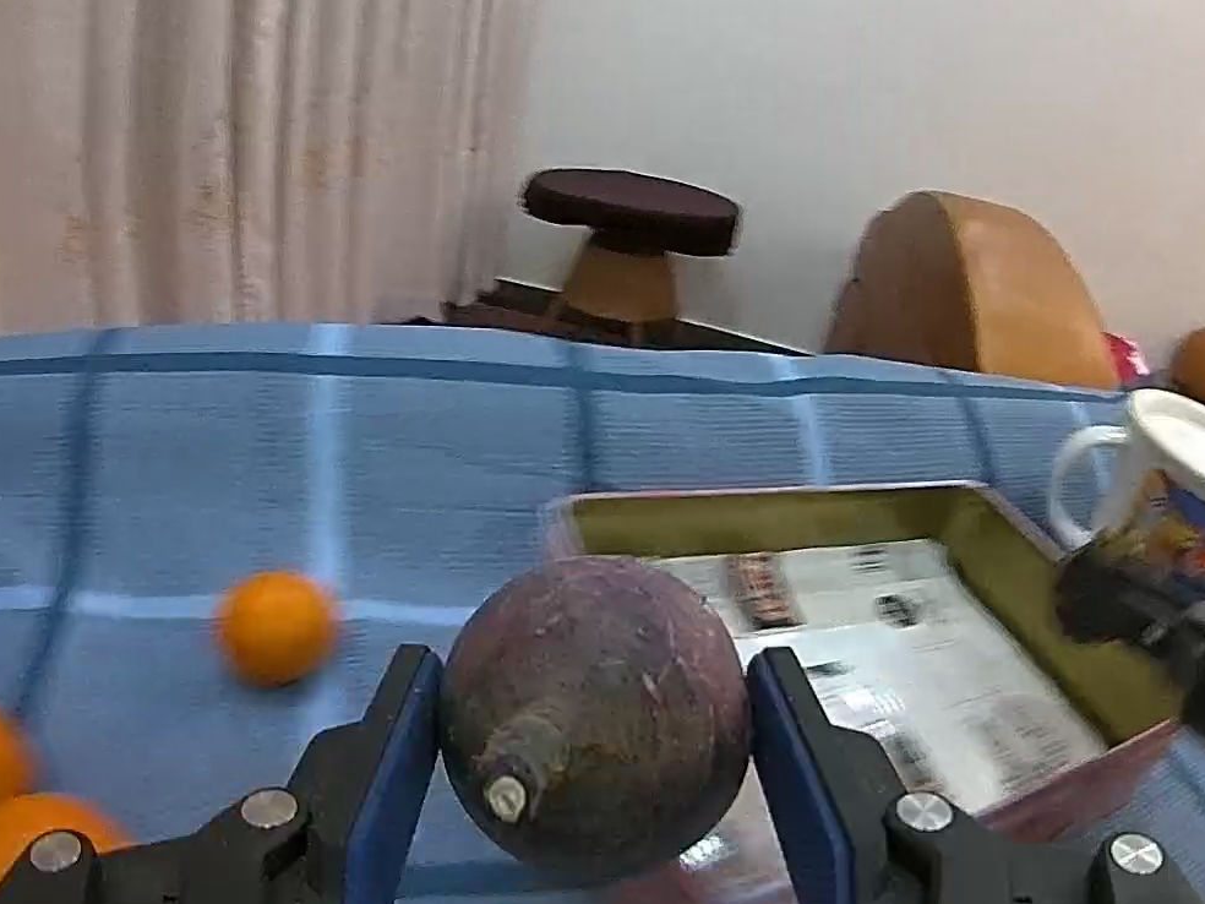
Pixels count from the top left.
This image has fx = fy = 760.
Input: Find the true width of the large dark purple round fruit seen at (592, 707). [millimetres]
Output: Approximately 44mm
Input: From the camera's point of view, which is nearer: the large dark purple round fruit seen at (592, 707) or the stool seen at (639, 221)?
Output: The large dark purple round fruit
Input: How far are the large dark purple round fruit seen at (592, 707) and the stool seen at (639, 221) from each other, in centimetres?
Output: Approximately 193.9cm
